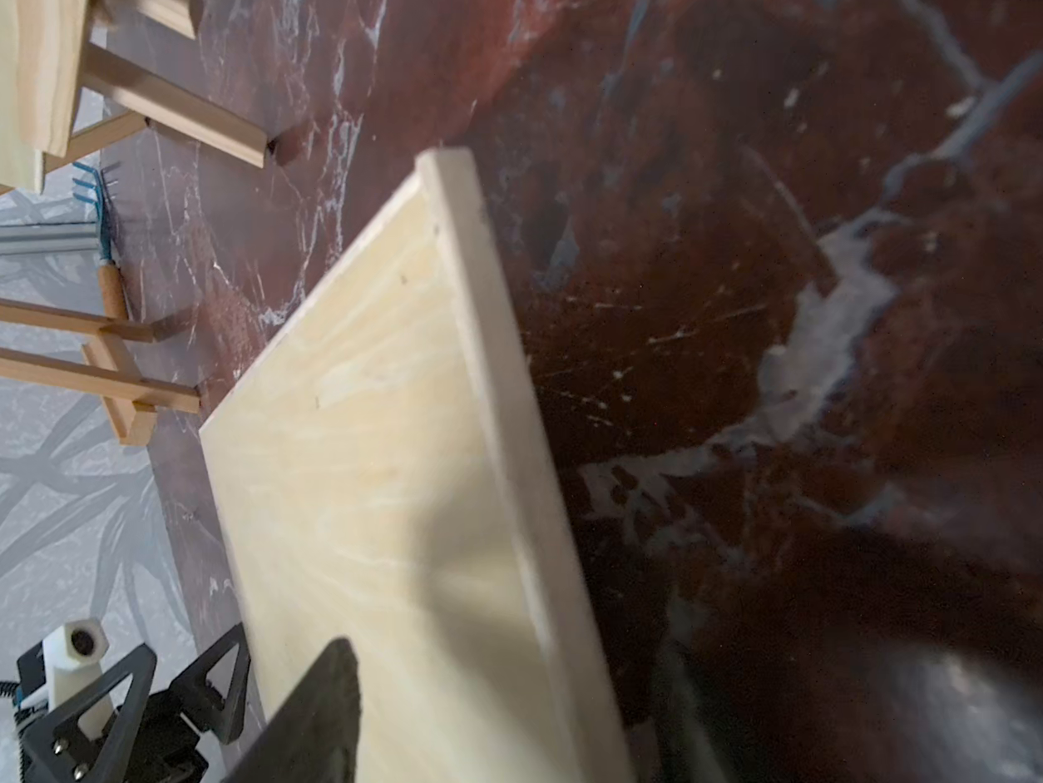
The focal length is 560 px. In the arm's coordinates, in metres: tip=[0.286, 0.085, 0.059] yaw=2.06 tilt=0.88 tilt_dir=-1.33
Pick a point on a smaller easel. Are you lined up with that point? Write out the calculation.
Smaller easel: at (154, 396)
Spot straight below the gripper: (670, 545)
Gap right in the image ≈ -0.440 m
Gap up in the image ≈ -0.086 m (measured in the arm's xy plane; from this camera angle, the point appears above the landing spot)
Image right, in the arm's axes = (cos(yaw), sin(yaw)) = (cos(2.06), sin(2.06)) = (-0.470, 0.883)
Image up, in the arm's axes = (-sin(yaw), cos(yaw)) = (-0.883, -0.470)
Move = gap right · image right + gap up · image up = -0.440 · (-0.470, 0.883) + (-0.086) · (-0.883, -0.470) = (0.283, -0.348) m
New position = tip + move = (0.286, 0.085) + (0.283, -0.348) = (0.569, -0.263) m
Distance to move = √(0.283² + (-0.348)²) = 0.449 m
Lined up (within 0.02 m)? 0.449 ≥ 0.02, so no
